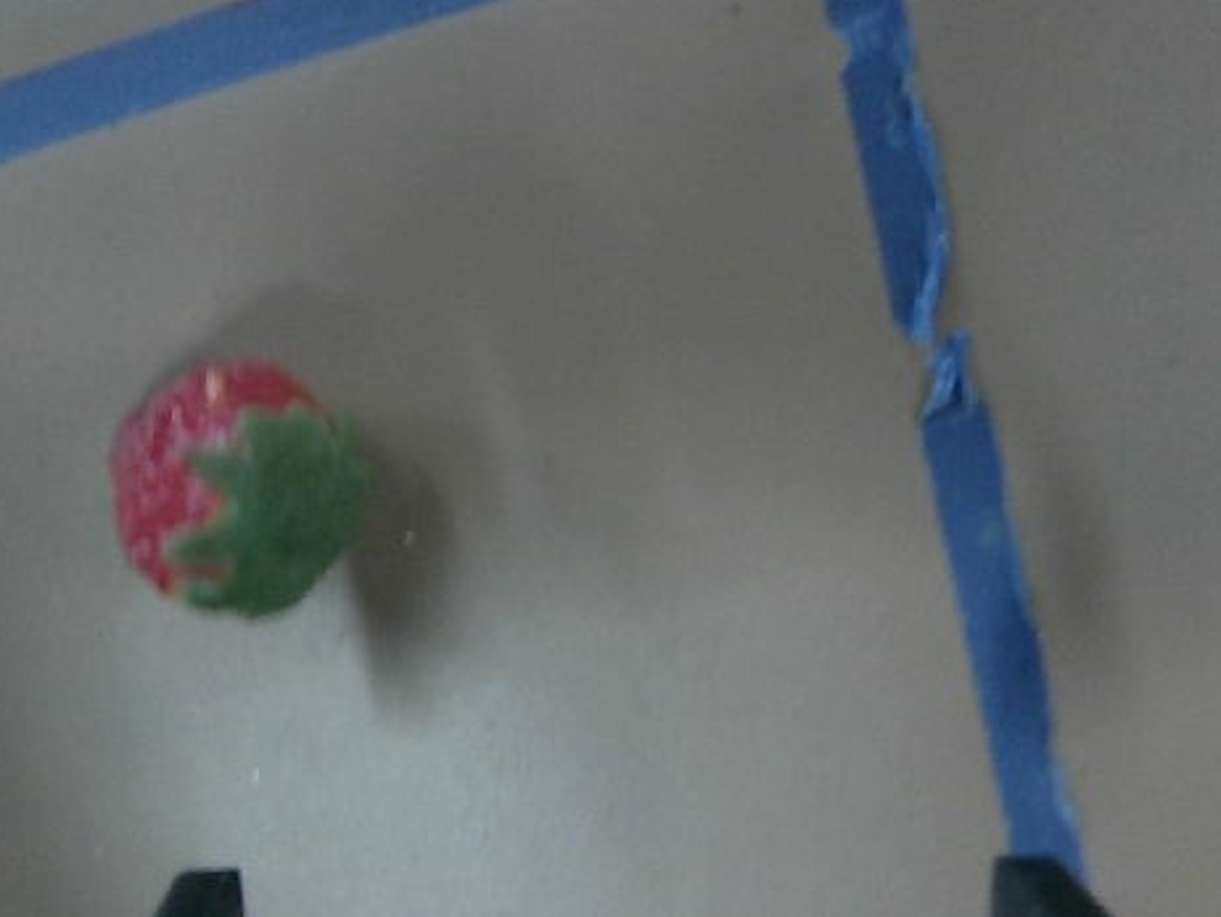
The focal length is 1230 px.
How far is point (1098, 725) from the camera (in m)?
0.184
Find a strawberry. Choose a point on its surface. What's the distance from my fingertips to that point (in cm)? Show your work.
Where the fingertips would meet: pixel (609, 892), depth ≈ 16.0 cm
Strawberry: pixel (239, 479), depth ≈ 17.5 cm
Forward = object depth - fingertip depth = 17.5 - 16.0 = 1.5 cm
Right of the fingertips ≈ -5.2 cm
Down from the fingertips ≈ -5.4 cm
Straight-line distance = √(forward² + right² + down²) = √(1.5² + (-5.2)² + (-5.4)²) = 7.6 cm
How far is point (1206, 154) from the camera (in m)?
0.169
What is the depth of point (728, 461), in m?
0.181
